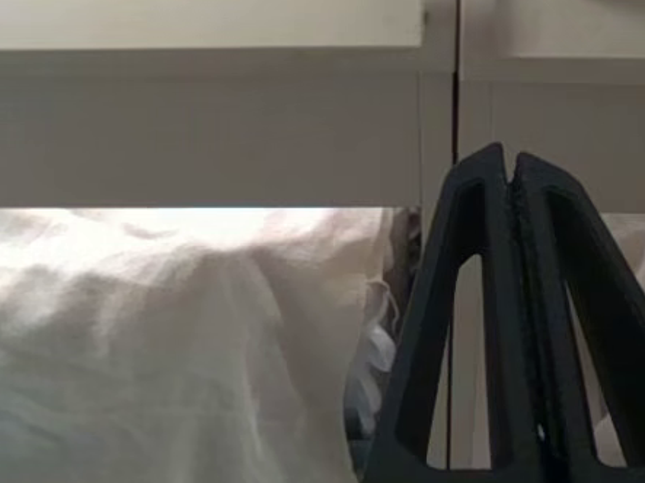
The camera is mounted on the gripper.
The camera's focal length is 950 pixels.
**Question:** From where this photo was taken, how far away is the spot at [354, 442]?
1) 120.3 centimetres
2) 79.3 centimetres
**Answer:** 2

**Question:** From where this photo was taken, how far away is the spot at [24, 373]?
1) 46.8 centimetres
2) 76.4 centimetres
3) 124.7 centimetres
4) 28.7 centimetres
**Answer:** 2

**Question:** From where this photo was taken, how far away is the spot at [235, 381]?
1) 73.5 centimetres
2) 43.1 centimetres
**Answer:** 1

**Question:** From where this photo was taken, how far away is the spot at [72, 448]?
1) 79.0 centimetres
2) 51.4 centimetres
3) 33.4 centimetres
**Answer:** 1

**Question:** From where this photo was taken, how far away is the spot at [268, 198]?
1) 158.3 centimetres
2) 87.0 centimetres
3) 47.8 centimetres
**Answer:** 3

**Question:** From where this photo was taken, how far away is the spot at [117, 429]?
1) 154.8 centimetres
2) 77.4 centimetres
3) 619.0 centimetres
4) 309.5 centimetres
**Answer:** 2

